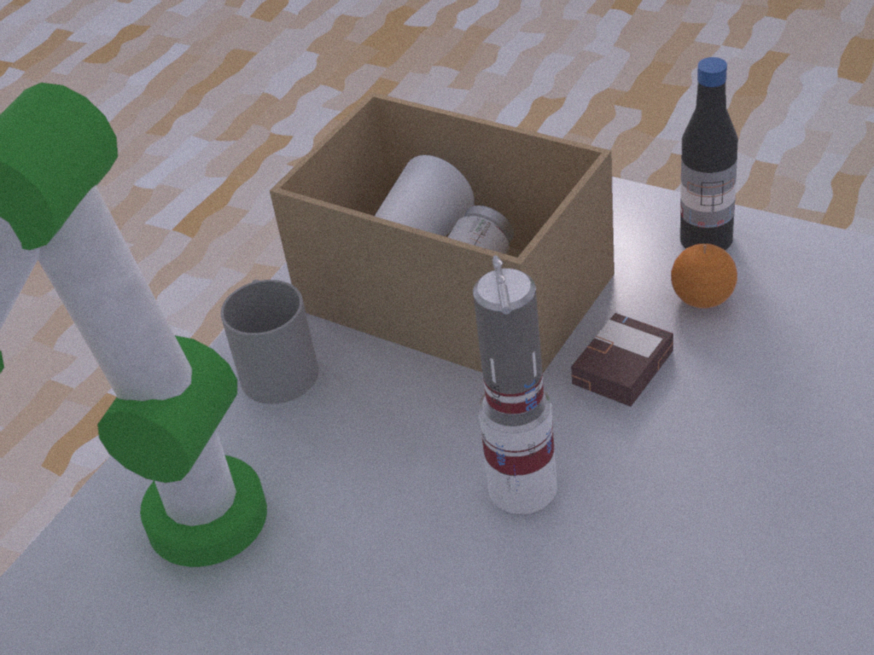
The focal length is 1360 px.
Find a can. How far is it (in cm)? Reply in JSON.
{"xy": [509, 343], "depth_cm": 115.3}
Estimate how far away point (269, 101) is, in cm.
321.4
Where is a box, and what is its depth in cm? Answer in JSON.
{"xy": [622, 359], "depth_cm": 138.9}
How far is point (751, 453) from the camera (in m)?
1.315
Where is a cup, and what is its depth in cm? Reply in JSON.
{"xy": [428, 196], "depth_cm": 146.8}
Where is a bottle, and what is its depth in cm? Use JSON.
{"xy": [708, 163], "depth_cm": 145.0}
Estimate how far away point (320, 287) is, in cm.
149.1
